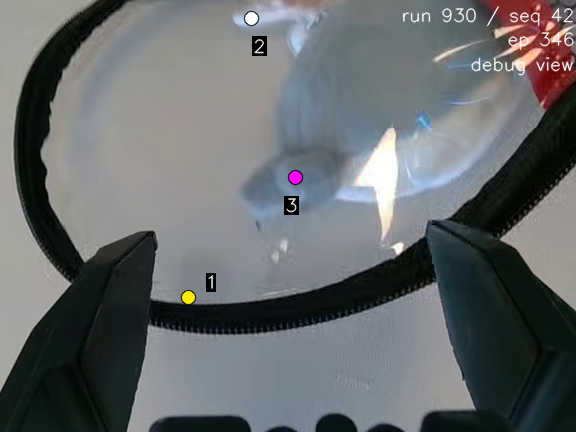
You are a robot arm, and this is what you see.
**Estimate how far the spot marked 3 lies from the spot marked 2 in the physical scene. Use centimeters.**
8.3

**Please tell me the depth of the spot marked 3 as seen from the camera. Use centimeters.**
19.8

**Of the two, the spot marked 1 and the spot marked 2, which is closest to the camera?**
spot marked 1

